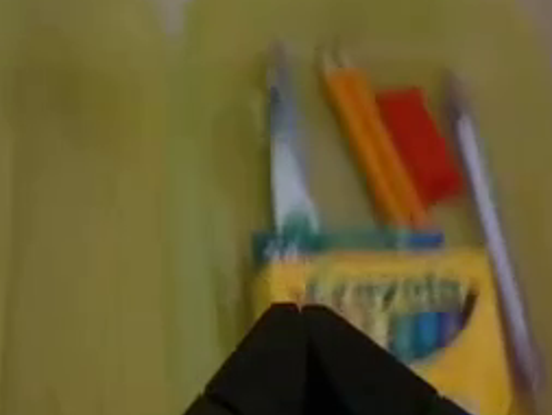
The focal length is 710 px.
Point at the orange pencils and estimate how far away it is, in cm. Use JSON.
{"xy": [363, 136], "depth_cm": 27.4}
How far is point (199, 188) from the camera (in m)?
0.259
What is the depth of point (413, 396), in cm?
7.4
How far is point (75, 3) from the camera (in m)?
0.282
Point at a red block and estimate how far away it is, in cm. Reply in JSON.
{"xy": [420, 145], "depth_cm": 27.7}
